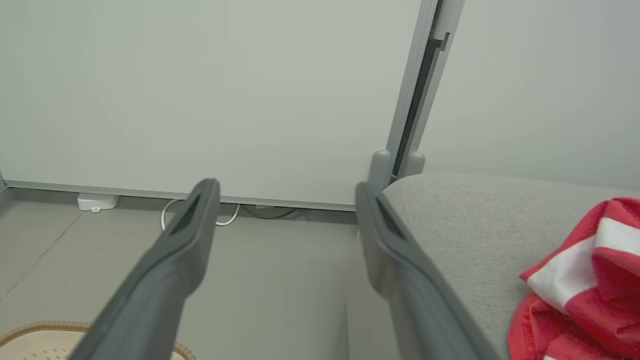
Query: Do you see a grey seat anywhere?
Result: Yep.
Query: Estimate, in the real 3D scene, the distance from point (x=572, y=79) to point (x=248, y=272). (in inches) Tell me briefly.
Result: Approximately 30.7 inches.
